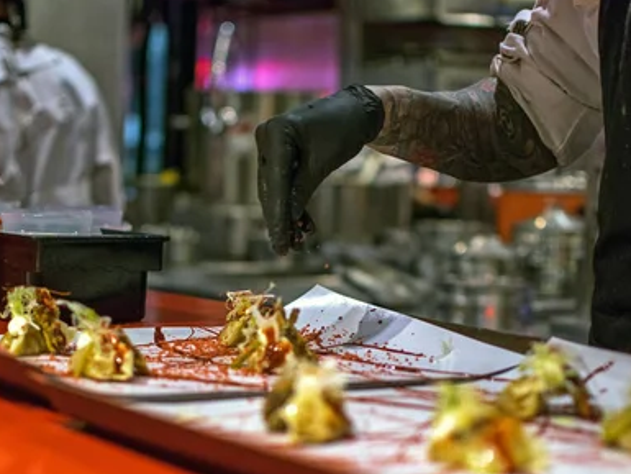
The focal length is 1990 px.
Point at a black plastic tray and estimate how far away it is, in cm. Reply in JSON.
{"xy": [23, 263], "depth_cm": 168.5}
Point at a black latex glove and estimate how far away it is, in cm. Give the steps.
Location: (308, 156)
Endpoints: (269, 237), (358, 86)
Apparent size = √((358 − 269)² + (237 − 86)²) = 175 px
True size ≈ 13.9 cm
Depth = focal length × true size / apparent size = 1990 × 13.9 / 175 = 158.1 cm
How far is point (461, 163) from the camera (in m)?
1.89
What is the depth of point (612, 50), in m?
1.64
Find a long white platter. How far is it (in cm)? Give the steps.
Location: (335, 337)
Endpoints: (25, 361), (517, 356)
Apparent size = √((517 − 25)² + (361 − 356)²) = 492 px
True size ≈ 36.3 cm
Depth = focal length × true size / apparent size = 1990 × 36.3 / 492 = 146.8 cm
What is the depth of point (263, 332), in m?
1.39
